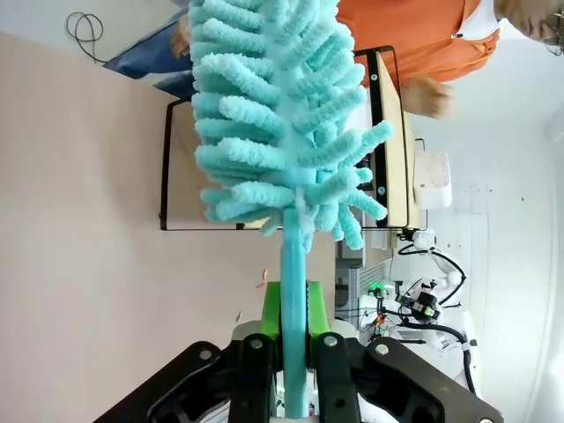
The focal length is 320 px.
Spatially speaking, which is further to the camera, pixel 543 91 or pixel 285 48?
pixel 543 91

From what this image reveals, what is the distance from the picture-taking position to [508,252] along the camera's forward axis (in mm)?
2978

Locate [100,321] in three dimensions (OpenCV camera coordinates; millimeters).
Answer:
(-244, 141, 367)

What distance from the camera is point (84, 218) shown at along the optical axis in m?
0.356

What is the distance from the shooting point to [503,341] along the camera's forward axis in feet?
9.581

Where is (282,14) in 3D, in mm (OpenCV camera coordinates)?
(0, -81, 111)

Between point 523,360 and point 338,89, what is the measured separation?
14.042ft

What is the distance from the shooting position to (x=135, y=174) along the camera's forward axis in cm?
43.2

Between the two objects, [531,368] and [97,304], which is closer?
[97,304]

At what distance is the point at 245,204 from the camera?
4.34 inches

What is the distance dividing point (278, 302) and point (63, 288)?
34.0cm

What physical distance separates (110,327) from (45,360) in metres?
0.111

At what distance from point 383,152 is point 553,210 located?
3.821 m

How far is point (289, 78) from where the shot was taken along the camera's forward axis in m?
0.114

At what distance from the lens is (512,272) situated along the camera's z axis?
293.9 centimetres

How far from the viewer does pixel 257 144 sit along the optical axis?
10.6 cm

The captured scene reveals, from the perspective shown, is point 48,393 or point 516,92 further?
point 516,92
